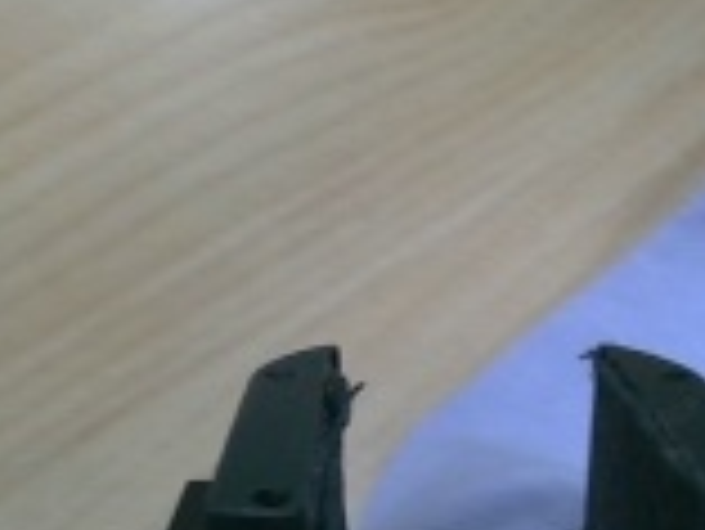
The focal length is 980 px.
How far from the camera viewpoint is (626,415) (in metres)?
0.09

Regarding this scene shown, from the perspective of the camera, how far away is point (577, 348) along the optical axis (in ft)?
0.54

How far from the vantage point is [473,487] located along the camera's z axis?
0.439 feet

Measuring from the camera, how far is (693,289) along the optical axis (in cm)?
17.0

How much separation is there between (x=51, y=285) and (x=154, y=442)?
3.5cm

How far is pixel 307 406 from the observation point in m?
0.09

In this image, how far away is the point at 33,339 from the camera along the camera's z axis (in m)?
0.16

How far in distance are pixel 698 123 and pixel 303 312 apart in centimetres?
9.4

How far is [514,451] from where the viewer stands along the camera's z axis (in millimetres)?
143

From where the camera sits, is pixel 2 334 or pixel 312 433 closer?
pixel 312 433

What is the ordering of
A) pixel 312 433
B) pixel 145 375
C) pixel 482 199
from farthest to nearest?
1. pixel 482 199
2. pixel 145 375
3. pixel 312 433

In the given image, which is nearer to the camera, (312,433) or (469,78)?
(312,433)

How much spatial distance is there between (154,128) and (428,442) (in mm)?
83

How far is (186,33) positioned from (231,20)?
0.01m

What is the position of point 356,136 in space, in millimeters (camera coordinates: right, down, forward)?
(1, -24, 193)

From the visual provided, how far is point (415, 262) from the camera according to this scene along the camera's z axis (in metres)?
0.18

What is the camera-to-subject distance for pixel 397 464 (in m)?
0.15

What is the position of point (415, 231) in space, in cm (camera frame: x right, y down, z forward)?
(1.2, -0.6, 18.1)

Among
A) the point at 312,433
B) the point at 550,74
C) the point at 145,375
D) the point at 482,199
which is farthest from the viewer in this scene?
the point at 550,74

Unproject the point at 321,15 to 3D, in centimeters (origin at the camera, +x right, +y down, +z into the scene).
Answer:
(-0.7, -5.2, 21.2)

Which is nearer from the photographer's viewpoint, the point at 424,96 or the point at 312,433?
the point at 312,433
